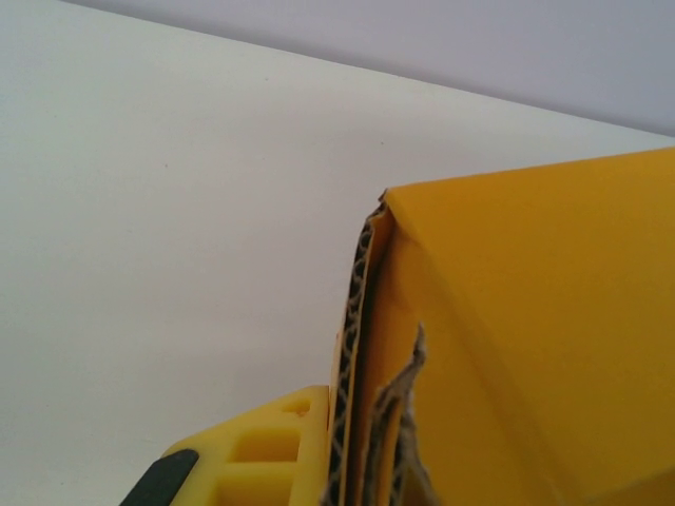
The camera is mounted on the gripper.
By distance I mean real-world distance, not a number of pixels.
As the crow flies, the spot at pixel x=45, y=377 to the spot at pixel x=118, y=442 is 6 cm.
From the camera's viewpoint, the farther of the spot at pixel x=118, y=442 and the spot at pixel x=85, y=79 is the spot at pixel x=85, y=79.
The straight-line distance between the spot at pixel x=85, y=79 and the spot at pixel x=165, y=242 is 18 cm.
The distance between the camera and the spot at pixel x=165, y=242 comes out to 30 cm.
The estimated distance from the spot at pixel x=293, y=167 to the spot at pixel x=478, y=162 is 19 cm.
